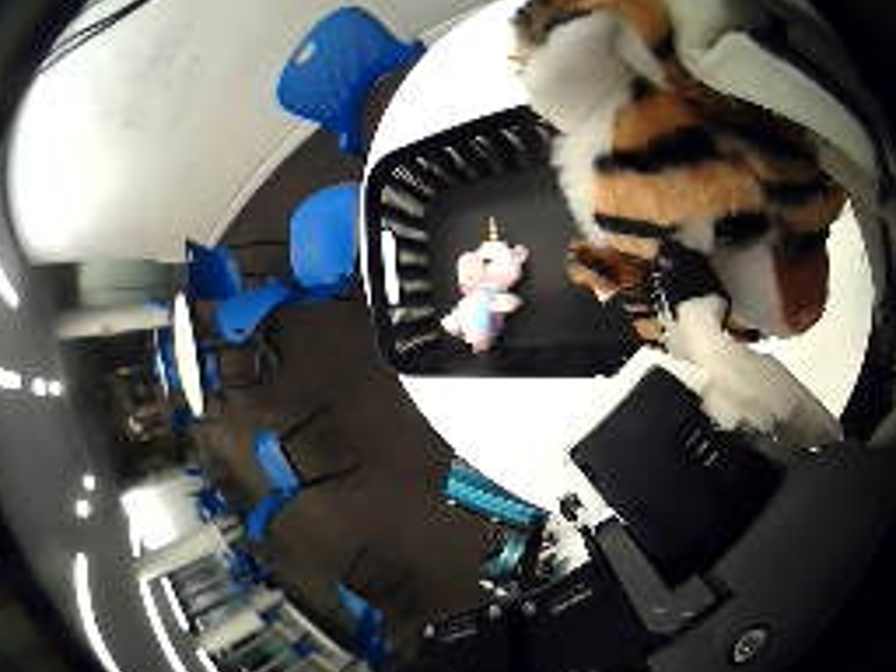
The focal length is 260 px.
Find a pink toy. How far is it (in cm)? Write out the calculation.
Pixel: (488, 271)
Endpoints: (460, 268), (517, 310)
Apparent size = sqrt((517 - 460)^2 + (310 - 268)^2) = 71 px
Real size: about 9.1 cm
Distance from the camera = focal length * real size / apparent size = 260 * 9.1 / 71 = 33.3 cm
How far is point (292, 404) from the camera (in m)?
2.06
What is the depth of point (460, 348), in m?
0.42
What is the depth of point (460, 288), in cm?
41.5
